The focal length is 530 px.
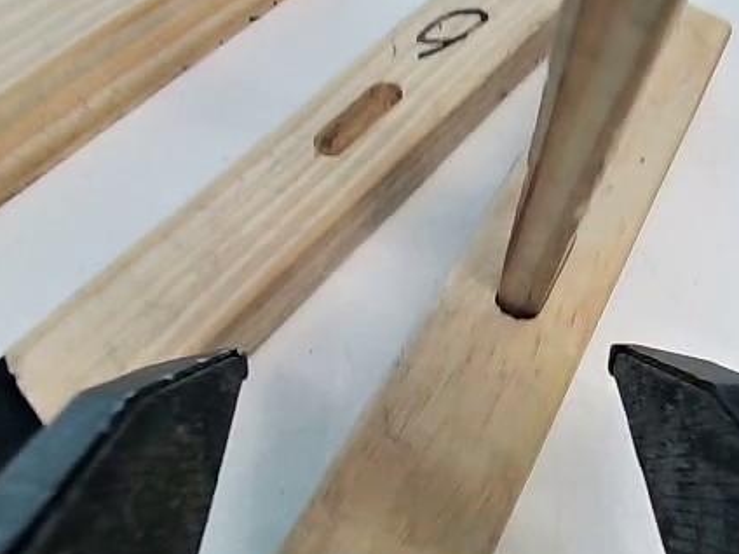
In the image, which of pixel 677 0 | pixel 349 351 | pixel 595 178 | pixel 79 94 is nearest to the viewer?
pixel 677 0

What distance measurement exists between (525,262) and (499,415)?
0.031 m

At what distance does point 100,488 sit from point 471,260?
0.089 m

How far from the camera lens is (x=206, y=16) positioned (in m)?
0.203

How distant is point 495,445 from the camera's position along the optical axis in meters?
0.100

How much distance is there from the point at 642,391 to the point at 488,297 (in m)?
0.042

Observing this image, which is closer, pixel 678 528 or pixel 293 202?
pixel 678 528

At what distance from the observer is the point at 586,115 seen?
67 millimetres

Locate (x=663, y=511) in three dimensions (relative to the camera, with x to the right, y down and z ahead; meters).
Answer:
(0.046, 0.036, 0.075)

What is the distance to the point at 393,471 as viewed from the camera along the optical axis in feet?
0.327

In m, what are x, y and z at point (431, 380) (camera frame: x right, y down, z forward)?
(0.013, 0.022, 0.109)

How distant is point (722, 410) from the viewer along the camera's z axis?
6.0cm

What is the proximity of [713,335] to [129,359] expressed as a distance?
13.9cm

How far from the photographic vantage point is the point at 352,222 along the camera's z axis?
0.145 meters

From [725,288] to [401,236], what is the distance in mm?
88

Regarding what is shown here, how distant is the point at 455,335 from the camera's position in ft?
0.373

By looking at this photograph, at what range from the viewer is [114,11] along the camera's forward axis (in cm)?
18.5

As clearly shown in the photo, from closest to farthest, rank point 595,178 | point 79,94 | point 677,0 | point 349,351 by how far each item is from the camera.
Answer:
point 677,0 < point 595,178 < point 349,351 < point 79,94

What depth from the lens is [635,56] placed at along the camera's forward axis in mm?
60

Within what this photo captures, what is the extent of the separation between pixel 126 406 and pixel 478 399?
0.215 ft

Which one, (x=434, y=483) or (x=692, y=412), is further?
(x=434, y=483)

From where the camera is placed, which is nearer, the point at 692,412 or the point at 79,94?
the point at 692,412

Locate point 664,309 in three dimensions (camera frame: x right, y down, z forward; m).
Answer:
(0.077, 0.008, 0.131)
